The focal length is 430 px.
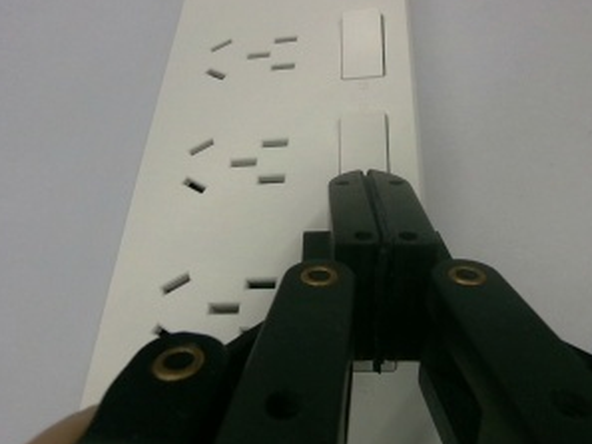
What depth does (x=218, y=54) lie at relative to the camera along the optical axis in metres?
0.159

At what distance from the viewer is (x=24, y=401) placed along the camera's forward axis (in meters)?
0.140

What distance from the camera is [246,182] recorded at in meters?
0.131

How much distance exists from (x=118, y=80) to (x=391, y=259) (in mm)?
170

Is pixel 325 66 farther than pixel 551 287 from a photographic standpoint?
Yes

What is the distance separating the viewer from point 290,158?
0.432ft

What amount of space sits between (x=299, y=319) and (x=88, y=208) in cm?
13.2

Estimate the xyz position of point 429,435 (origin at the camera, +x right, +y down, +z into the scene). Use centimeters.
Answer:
(3.0, 4.8, 9.3)

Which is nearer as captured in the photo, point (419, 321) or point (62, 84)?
point (419, 321)

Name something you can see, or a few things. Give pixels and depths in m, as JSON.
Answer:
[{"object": "rocker switch", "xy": [363, 142], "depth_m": 0.127}, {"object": "white power strip", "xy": [242, 170], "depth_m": 0.134}]

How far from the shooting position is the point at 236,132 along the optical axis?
0.141 meters

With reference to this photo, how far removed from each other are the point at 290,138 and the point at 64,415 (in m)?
0.108

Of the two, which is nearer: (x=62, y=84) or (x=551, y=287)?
(x=551, y=287)

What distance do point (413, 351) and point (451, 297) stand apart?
20 millimetres

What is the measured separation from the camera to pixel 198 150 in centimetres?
14.3

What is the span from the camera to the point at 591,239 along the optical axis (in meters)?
0.121

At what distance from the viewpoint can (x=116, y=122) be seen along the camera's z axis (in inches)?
7.46

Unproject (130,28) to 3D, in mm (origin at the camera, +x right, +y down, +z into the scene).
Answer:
(-79, -94, 218)
